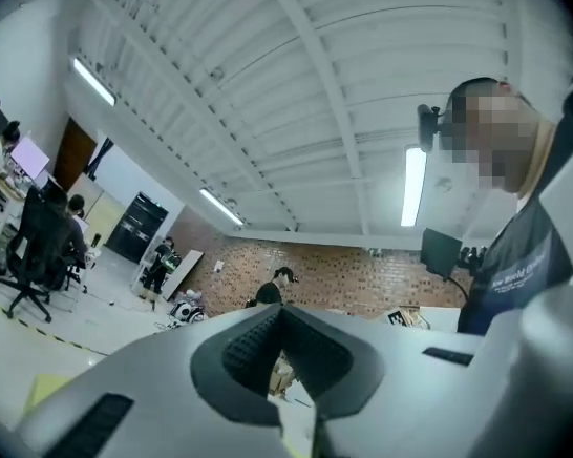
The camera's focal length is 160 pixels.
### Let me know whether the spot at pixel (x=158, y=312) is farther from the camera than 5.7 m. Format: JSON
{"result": false}

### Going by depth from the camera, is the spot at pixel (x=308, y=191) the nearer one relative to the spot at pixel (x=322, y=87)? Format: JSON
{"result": false}

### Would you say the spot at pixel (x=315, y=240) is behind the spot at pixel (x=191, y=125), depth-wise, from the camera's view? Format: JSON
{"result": true}

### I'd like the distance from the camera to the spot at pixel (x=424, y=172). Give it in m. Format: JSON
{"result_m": 1.16}

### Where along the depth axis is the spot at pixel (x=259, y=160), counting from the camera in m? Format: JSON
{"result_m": 2.27}

